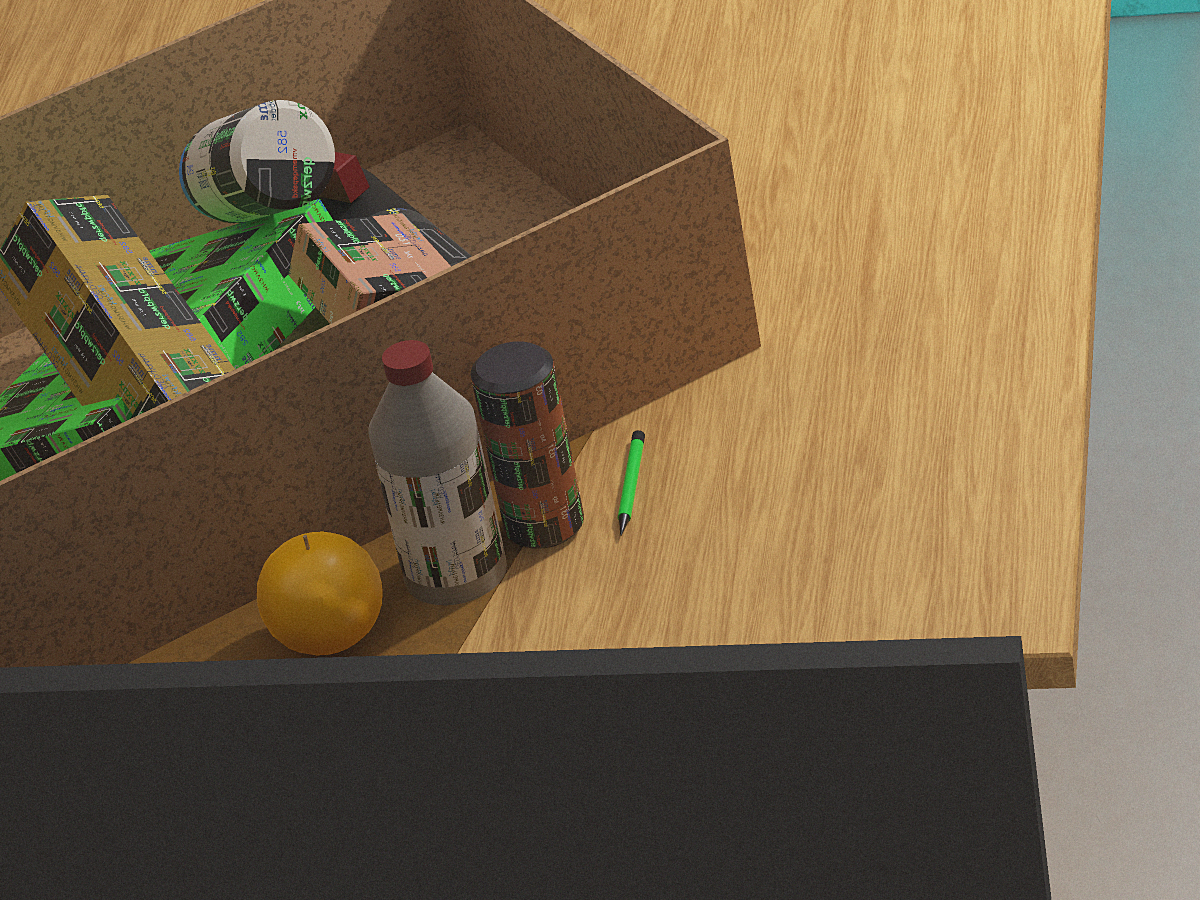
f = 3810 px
**Question:** Give me the direct distance from the jar at (257, 162) to the bottle at (435, 482). (in metres) Tell me briefly.
**Answer:** Roughly 0.29 m in a straight line.

**Question:** Estimate the distance that separates the point at (345, 357) and the box at (104, 306). (in metres) Tell me briefly.
**Answer:** Just about 0.16 m.

**Question:** depth of the bottle at (435, 482)
(in metres) Tell me briefly.
**Answer:** Looks like 2.38 m.

**Question:** Compute the norm of the vector from the point at (379, 188) to the can at (527, 444). (in metres) Answer in a sentence.
**Answer:** The distance is about 0.35 m.

